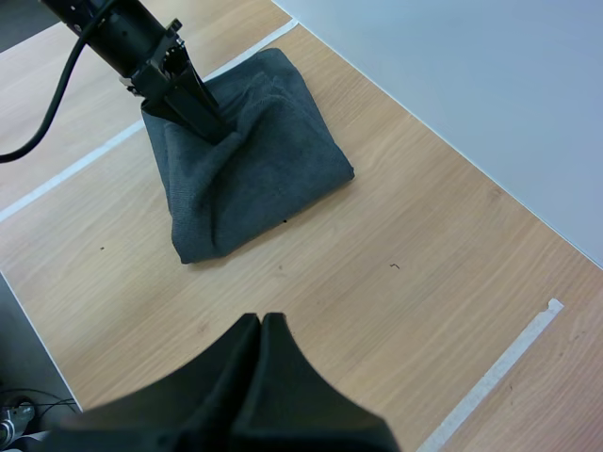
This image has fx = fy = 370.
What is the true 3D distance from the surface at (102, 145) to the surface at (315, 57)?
It's about 277 millimeters.
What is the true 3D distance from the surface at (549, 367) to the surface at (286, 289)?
It's about 248 millimeters.
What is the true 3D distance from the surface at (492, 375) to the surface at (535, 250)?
It's about 134 millimeters.
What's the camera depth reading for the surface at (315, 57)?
About 459 millimeters.
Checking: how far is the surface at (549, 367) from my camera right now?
324 millimeters, roughly.
